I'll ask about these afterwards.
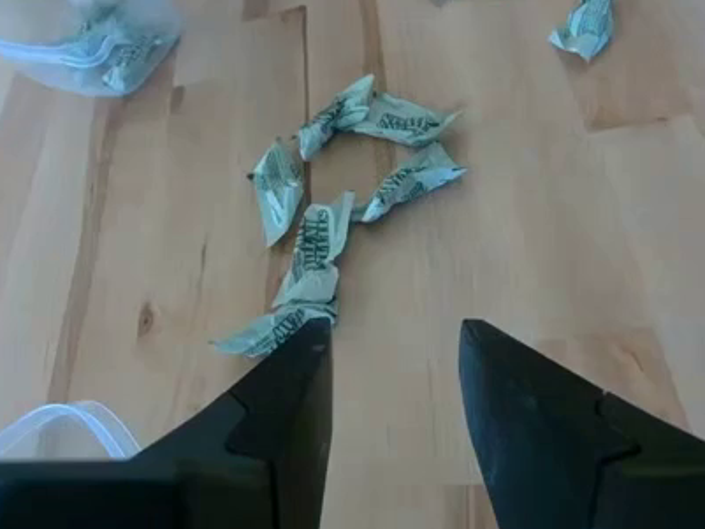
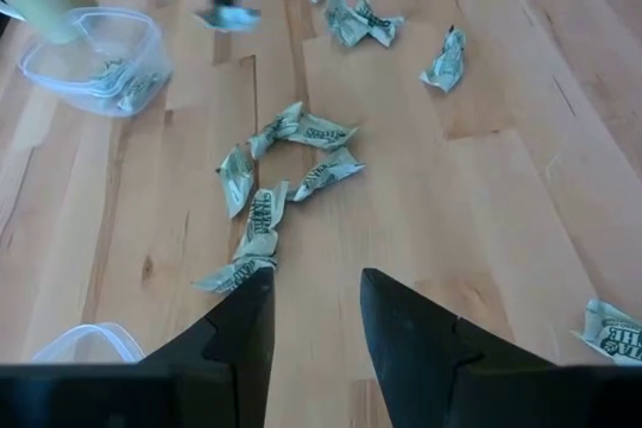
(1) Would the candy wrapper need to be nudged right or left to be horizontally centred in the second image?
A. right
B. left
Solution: B
